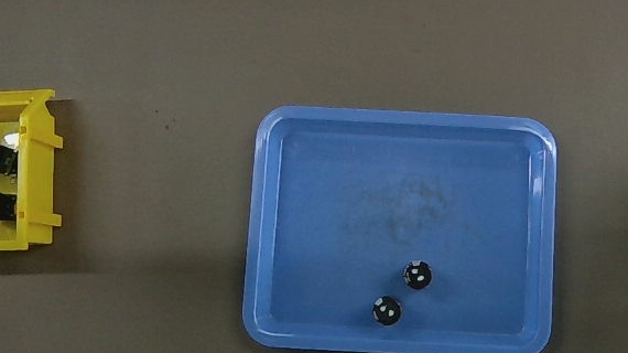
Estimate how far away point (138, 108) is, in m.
0.875
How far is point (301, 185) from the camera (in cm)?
85.4
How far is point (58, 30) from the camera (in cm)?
87.8
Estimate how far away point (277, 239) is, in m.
0.846
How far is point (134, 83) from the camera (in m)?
0.874
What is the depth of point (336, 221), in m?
0.848
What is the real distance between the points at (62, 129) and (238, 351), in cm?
32.1
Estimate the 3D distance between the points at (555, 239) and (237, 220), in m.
0.358
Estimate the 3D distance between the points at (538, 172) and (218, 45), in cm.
39.7
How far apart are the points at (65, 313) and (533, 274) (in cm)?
52.2
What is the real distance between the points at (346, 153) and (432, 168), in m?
0.099
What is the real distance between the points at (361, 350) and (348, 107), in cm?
27.2
